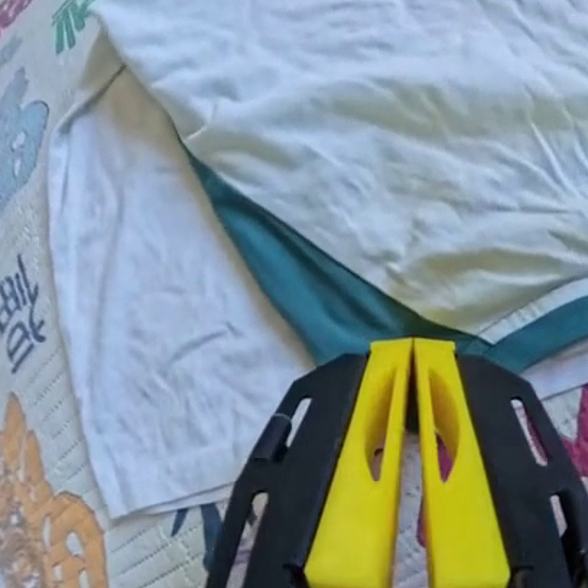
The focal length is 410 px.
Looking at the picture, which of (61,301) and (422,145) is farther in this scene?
(61,301)

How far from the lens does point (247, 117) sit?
0.251 m

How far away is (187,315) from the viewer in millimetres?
276

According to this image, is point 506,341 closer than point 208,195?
Yes

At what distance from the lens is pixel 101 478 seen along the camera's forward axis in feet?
0.947

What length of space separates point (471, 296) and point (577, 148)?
11.2 centimetres

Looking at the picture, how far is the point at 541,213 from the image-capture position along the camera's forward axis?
0.195 m

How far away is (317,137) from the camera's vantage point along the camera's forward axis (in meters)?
0.241

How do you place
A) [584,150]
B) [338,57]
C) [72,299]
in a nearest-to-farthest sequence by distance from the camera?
[584,150] < [338,57] < [72,299]

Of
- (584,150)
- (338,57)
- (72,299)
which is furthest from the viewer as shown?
(72,299)

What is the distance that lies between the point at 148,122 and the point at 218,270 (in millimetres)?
144

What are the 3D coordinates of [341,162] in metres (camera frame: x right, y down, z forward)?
(0.025, -0.078, 0.236)

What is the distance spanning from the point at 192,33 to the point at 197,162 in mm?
101

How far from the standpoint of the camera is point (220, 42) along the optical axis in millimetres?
267

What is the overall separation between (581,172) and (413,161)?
0.099 meters

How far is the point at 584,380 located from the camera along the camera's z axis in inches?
7.17

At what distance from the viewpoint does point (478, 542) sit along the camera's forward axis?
57 millimetres

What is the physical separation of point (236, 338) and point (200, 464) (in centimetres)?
9.0

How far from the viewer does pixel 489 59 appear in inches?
8.27

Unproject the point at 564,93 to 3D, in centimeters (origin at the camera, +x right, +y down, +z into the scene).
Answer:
(15.3, -12.9, 19.3)

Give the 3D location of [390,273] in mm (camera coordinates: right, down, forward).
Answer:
(53, -12, 222)

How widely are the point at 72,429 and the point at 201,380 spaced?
0.467 ft

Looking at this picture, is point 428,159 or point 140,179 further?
point 140,179
